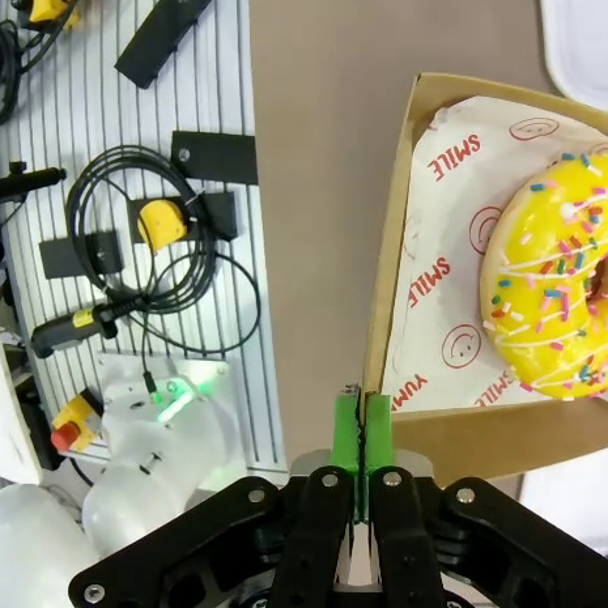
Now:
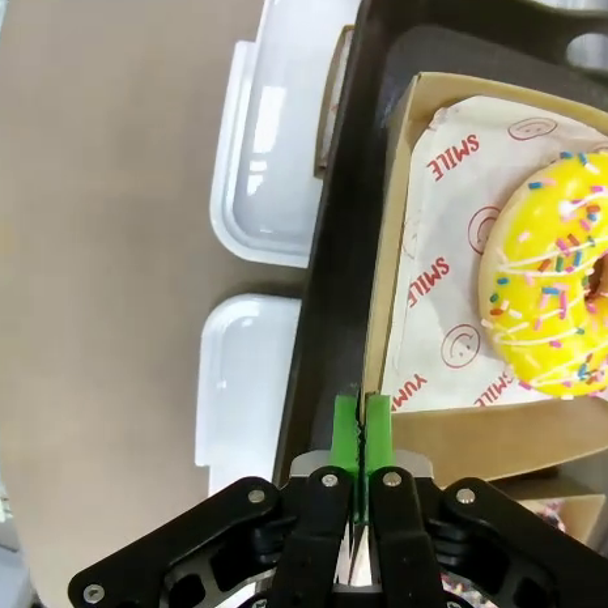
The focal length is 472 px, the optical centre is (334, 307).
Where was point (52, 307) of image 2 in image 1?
[367, 195]
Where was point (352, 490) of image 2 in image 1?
on the gripper
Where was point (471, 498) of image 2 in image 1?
on the gripper
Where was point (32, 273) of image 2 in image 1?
[337, 160]
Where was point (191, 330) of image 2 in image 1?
hidden
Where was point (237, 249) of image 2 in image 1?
[581, 99]
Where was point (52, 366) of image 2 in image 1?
[366, 266]
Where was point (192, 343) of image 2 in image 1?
hidden
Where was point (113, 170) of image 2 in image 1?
[426, 38]
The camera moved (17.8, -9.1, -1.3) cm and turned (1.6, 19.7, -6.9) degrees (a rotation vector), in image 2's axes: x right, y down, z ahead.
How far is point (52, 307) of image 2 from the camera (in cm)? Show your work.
Match in image 1: (367, 195)
Lens distortion: too large to triangulate
Depth ≈ 40.6 cm
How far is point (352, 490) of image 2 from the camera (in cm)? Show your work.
Match in image 1: it moves with the camera, so can't triangulate
Depth ≈ 10.3 cm
